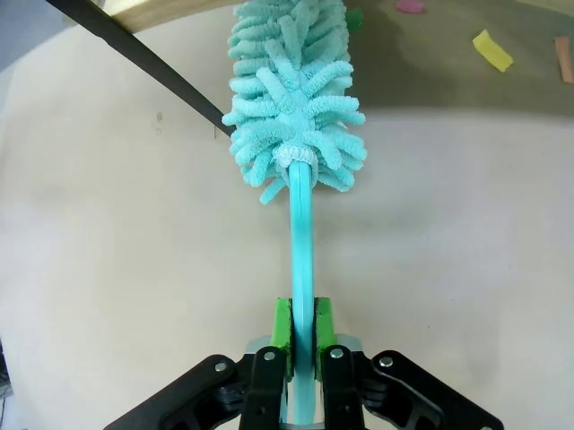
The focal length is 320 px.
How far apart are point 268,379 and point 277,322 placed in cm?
3.4

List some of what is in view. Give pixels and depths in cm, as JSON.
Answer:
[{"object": "teal fluffy duster", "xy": [296, 99], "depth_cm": 13.5}]

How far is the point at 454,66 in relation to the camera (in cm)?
21.3

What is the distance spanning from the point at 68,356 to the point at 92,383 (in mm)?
42

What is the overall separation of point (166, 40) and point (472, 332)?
36.9 cm

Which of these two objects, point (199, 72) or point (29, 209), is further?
point (29, 209)

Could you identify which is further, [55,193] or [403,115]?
[55,193]

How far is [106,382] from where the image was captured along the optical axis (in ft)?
0.874

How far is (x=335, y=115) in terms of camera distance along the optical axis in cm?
13.8

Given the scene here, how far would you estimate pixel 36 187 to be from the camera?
0.297m

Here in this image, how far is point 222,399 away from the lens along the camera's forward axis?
94 millimetres

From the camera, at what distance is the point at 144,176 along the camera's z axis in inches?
10.34

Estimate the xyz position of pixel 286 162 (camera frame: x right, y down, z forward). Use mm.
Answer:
(1, -25, 136)

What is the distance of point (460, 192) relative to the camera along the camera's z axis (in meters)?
0.210

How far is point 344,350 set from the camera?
10.3cm

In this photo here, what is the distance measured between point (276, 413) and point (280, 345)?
0.034m

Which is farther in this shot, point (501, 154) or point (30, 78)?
point (30, 78)

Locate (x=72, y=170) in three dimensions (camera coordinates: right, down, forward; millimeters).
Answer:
(-221, -54, 283)
